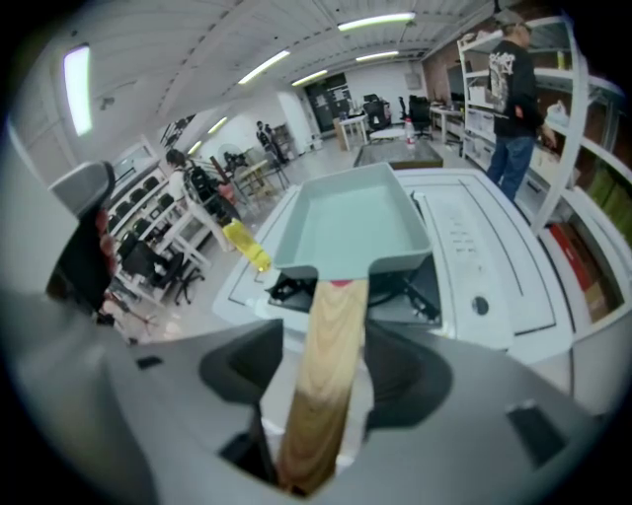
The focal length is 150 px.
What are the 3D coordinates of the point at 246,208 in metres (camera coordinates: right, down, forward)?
(-1.732, -0.918, 3.176)

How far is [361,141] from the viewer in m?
3.903

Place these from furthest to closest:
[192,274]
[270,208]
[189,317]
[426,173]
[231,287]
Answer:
[270,208]
[192,274]
[189,317]
[426,173]
[231,287]

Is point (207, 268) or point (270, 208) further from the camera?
point (270, 208)

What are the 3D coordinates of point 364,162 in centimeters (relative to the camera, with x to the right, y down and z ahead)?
(32.9, -64.5, 100.1)

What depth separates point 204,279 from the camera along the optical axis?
1851mm

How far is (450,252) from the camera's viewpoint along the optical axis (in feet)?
0.516

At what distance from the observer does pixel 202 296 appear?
1631mm

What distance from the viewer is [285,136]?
4390 mm

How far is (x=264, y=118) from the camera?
153.11 inches

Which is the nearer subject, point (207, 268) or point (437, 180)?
point (437, 180)

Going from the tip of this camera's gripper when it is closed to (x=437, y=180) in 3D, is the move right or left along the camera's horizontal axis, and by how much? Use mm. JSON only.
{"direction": "right", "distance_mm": 401}

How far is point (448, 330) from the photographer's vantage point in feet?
0.356

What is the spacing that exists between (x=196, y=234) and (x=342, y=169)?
3.519 meters

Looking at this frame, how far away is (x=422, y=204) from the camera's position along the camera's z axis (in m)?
0.227

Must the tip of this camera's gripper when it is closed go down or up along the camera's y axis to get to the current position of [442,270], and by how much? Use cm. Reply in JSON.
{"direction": "up", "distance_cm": 2.6}

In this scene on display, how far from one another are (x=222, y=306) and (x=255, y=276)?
0.394 feet

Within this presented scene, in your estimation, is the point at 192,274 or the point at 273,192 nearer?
the point at 192,274

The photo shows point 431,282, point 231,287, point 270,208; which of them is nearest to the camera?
point 431,282

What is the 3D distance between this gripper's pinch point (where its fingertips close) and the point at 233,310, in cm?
31.1

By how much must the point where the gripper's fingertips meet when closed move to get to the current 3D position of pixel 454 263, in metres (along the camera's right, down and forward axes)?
(0.172, -0.033, 0.040)

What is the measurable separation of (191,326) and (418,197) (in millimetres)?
2347

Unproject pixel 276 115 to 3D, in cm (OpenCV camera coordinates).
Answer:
(-148.0, -435.6, 381.5)

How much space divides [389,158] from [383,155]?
101 millimetres

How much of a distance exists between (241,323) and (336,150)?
4882 millimetres

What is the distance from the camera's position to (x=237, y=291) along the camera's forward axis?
35.1 centimetres

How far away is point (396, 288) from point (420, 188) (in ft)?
1.318
